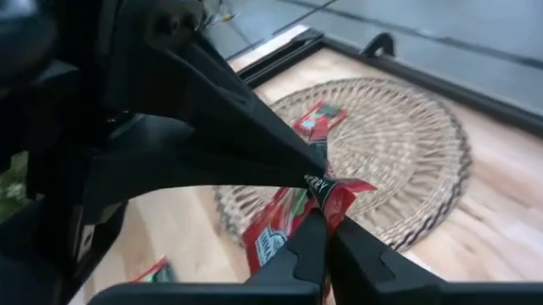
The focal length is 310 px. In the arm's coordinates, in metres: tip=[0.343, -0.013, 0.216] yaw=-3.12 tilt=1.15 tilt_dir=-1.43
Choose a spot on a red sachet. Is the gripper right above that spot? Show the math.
Red sachet: at (329, 194)
Spot straight below the gripper: below the image
Offset right in the image ≈ 0.004 m
Offset up in the image ≈ 0.001 m
Image right, in the arm's axes = (cos(yaw), sin(yaw)) = (cos(-3.12), sin(-3.12)) = (-1.000, -0.022)
Image up, in the arm's axes = (-sin(yaw), cos(yaw)) = (0.022, -1.000)
Move = offset right * image right + offset up * image up = 0.004 * (-1.000, -0.022) + 0.001 * (0.022, -1.000) = (-0.004, -0.001) m
Target = tip + move = (0.343, -0.013) + (-0.004, -0.001) = (0.339, -0.014) m
Distance to move = sqrt((-0.004)^2 + (-0.001)^2) = 0.004 m
Lined up (within 0.02 m)? 0.004 < 0.02, so yes
